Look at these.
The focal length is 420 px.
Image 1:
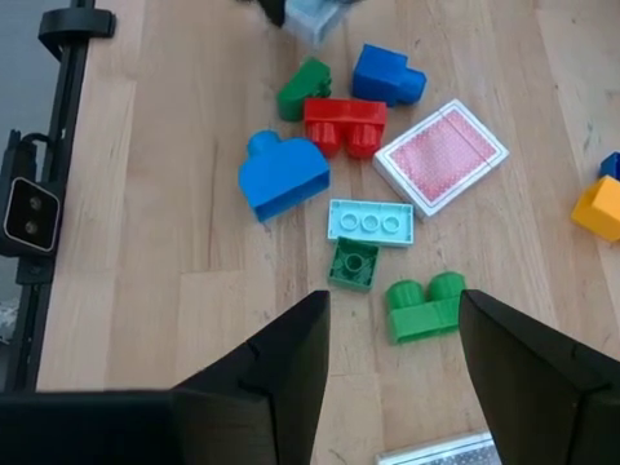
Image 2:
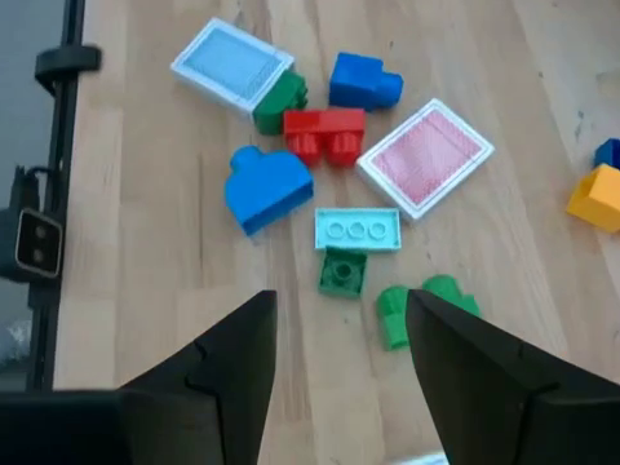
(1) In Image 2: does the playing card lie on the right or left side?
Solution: Right
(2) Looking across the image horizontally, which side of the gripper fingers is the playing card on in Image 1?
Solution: Right
